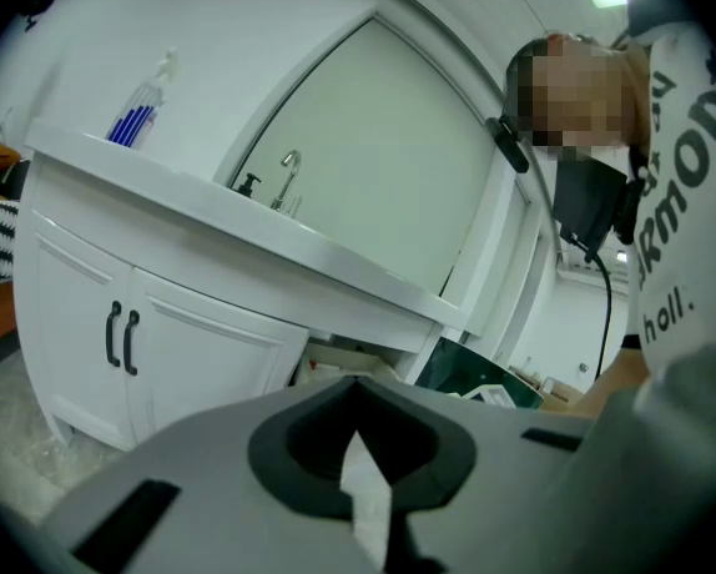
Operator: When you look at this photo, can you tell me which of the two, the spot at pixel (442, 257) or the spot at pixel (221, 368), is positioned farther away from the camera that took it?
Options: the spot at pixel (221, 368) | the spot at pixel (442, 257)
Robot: the spot at pixel (442, 257)
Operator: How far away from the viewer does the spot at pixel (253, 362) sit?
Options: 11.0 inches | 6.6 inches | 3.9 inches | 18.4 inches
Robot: 11.0 inches
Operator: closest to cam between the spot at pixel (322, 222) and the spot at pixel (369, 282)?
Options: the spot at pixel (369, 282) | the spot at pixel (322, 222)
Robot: the spot at pixel (369, 282)
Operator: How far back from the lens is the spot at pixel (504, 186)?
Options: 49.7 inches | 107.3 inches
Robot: 49.7 inches
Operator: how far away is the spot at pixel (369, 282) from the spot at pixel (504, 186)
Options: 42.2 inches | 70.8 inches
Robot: 70.8 inches
